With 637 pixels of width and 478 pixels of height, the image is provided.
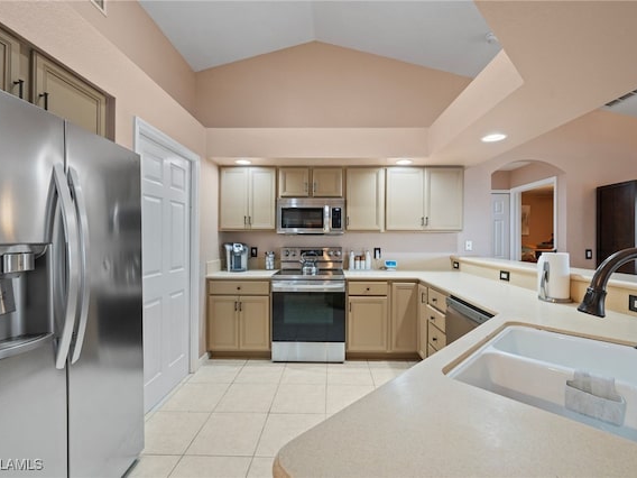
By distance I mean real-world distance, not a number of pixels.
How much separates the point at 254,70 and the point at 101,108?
2.27 metres

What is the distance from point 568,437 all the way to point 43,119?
1762 millimetres

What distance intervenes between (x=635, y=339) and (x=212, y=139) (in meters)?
3.42

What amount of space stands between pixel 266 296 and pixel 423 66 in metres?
3.12

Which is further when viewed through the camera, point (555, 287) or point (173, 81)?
point (173, 81)

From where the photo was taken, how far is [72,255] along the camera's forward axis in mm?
1186

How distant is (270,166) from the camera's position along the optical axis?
3.56m

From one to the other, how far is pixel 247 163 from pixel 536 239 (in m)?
7.61

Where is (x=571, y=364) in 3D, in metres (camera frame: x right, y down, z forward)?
(0.98, 0.49, 1.20)

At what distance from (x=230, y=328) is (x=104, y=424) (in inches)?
70.7

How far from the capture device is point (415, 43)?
321 centimetres

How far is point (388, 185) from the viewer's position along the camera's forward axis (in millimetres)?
3550

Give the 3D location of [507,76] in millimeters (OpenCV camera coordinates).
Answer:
(1061, -908, 1739)

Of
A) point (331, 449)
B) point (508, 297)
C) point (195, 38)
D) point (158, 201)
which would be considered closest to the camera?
point (331, 449)

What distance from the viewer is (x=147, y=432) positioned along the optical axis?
2.08 m

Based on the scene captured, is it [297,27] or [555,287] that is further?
[297,27]

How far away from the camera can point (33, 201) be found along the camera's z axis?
111 cm

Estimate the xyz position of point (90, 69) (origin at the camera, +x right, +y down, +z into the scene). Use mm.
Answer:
(-1192, -889, 1667)

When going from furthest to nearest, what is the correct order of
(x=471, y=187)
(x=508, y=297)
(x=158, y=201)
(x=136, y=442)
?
(x=471, y=187) → (x=158, y=201) → (x=508, y=297) → (x=136, y=442)

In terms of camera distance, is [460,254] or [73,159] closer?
[73,159]

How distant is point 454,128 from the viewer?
252cm

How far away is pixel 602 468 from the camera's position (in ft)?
1.64

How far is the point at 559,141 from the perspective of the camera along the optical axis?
3.72m
